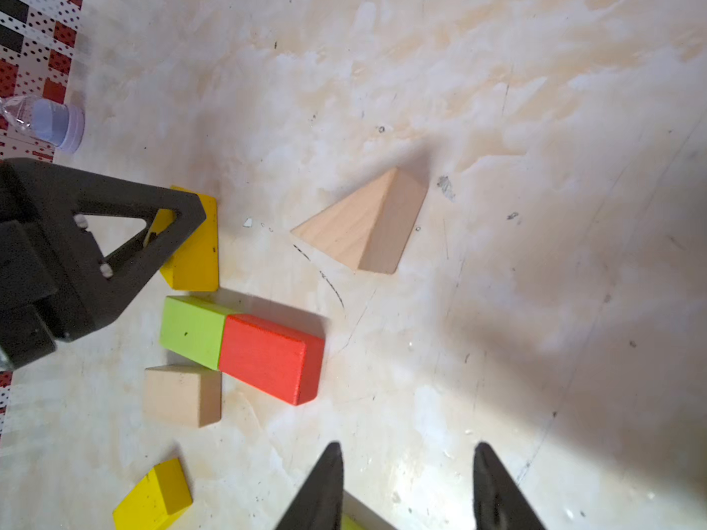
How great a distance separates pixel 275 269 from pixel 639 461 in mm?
181

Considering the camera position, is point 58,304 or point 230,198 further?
point 230,198

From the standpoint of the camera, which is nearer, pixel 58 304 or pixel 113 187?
pixel 58 304

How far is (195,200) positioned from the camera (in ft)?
0.699

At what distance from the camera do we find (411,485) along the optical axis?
14.2 cm

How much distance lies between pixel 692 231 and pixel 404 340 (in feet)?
0.359

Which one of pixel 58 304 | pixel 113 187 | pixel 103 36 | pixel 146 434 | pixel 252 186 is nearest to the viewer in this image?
pixel 58 304

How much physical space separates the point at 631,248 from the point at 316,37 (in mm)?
187

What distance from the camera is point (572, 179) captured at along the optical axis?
0.380 feet

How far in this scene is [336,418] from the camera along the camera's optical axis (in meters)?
0.167

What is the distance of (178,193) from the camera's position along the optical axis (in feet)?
0.671

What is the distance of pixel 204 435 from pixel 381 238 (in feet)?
0.575

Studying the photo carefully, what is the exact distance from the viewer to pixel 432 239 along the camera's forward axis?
0.146 metres

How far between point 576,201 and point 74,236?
20.1 centimetres

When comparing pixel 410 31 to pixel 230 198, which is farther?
pixel 230 198

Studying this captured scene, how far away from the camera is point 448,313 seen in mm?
139

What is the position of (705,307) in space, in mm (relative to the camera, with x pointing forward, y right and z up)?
(91, 109, -12)

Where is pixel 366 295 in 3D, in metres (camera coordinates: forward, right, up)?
(0.164, 0.008, -0.014)

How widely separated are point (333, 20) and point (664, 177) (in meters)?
0.175

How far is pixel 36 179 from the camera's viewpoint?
151 mm

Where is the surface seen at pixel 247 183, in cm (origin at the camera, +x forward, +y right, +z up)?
(22.1, -6.3, 4.7)

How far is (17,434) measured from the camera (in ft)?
1.302

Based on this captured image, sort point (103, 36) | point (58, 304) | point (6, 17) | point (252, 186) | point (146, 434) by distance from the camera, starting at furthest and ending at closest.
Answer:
point (6, 17), point (103, 36), point (146, 434), point (252, 186), point (58, 304)
